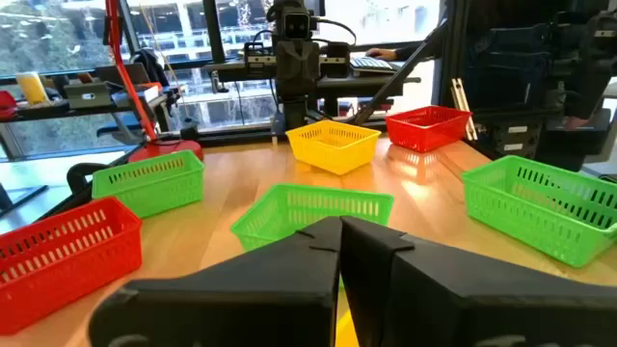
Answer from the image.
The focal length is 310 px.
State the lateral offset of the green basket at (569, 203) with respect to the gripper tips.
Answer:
The left-right offset of the green basket at (569, 203) with respect to the end effector is 0.312 meters to the right.
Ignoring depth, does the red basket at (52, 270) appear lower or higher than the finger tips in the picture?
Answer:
In the picture, the red basket at (52, 270) appears lower than the finger tips.
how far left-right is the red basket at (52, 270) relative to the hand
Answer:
To line the gripper up with the red basket at (52, 270), it needs to move 0.257 meters to the left.
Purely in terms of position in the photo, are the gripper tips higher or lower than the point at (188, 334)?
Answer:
In the photo, the gripper tips appear higher than the point at (188, 334).
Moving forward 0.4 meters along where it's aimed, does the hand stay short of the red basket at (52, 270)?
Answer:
No.
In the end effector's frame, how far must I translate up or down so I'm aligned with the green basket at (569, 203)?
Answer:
The gripper's vertical error to the green basket at (569, 203), expressed in its own frame, is 0.109 meters down.
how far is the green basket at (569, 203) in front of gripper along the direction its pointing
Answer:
In the gripper's forward direction, the gap from the tips to the green basket at (569, 203) measures 0.256 meters.
